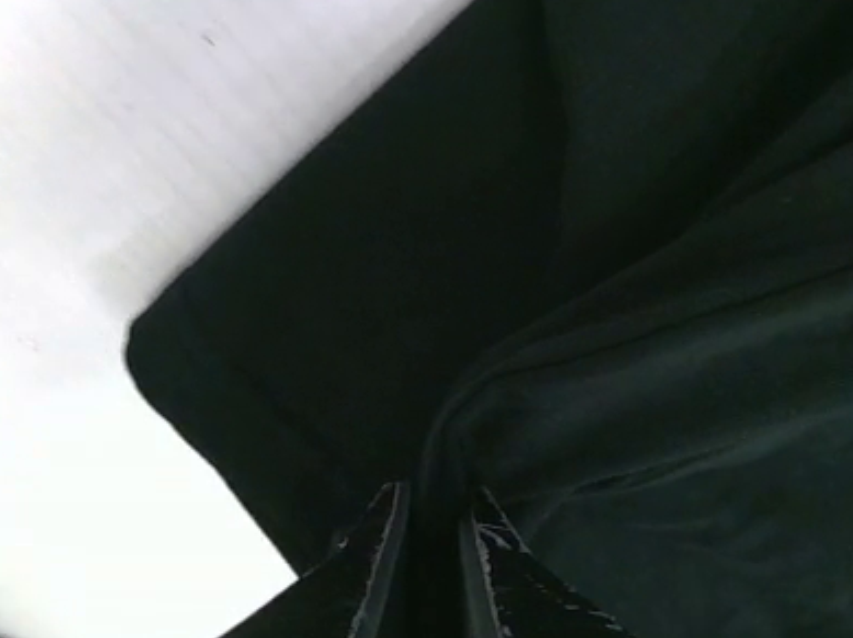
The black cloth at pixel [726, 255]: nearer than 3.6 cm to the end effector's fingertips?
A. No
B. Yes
A
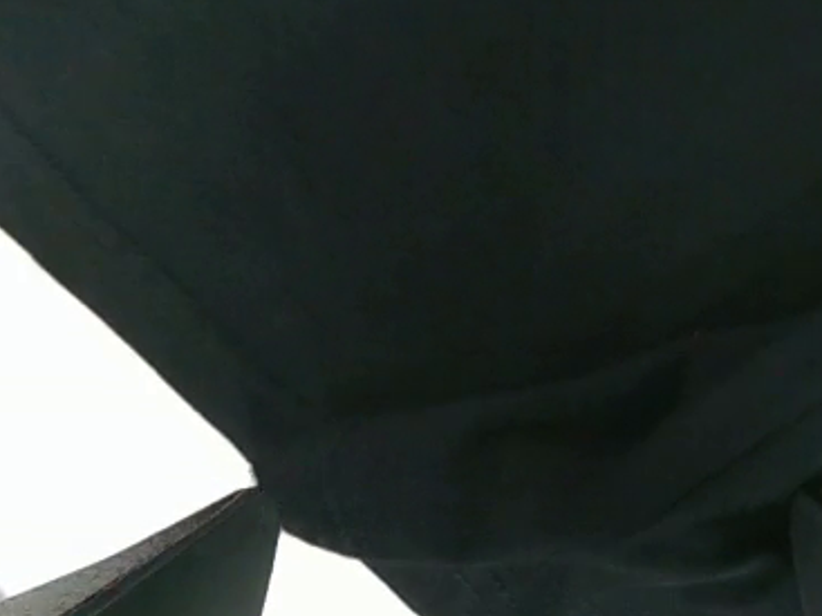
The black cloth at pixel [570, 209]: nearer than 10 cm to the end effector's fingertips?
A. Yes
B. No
A
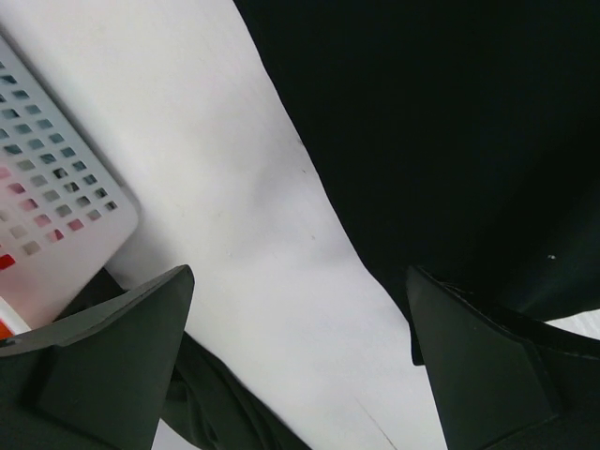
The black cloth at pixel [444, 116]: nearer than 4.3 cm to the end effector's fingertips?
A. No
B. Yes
A
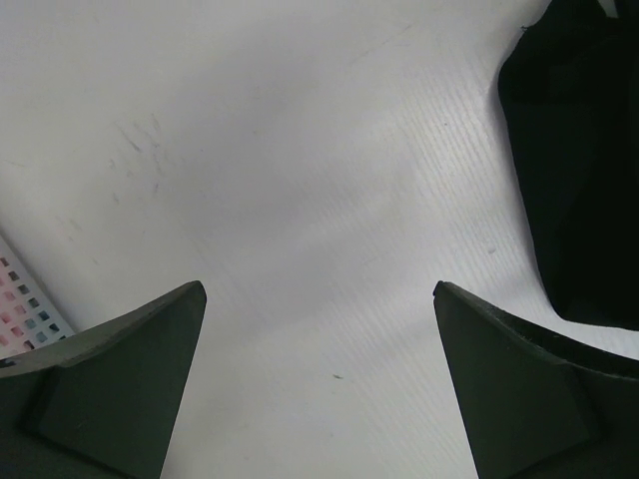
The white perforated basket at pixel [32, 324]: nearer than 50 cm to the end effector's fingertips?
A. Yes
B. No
A
